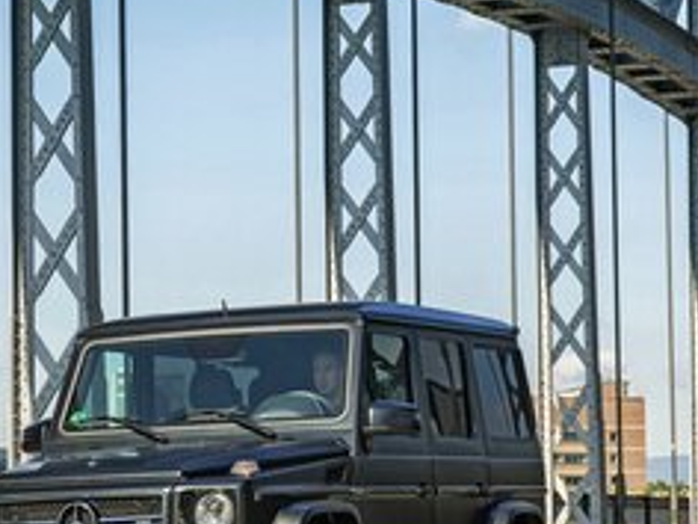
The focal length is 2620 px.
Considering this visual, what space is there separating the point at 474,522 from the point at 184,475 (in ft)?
10.0

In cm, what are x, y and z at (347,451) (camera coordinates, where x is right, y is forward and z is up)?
(-1, 1358, -98)

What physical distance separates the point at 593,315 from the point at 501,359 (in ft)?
72.4

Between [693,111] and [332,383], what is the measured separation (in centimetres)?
3307

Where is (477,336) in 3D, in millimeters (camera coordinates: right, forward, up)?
(772, 15841, -446)

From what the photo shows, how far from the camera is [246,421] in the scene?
13.6 metres

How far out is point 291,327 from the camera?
14.2 m

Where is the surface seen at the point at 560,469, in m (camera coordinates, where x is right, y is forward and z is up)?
(2.99, 37.30, -2.93)

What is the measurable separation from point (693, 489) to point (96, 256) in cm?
2162

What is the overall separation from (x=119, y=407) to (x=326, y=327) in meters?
1.20

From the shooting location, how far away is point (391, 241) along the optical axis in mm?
32031

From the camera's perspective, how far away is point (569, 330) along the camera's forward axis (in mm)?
37852

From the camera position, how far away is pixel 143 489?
12640 millimetres

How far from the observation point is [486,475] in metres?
15.5

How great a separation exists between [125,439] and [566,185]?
79.6ft

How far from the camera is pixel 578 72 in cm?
3835

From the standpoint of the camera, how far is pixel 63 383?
47.3 feet

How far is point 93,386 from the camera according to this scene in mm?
14267
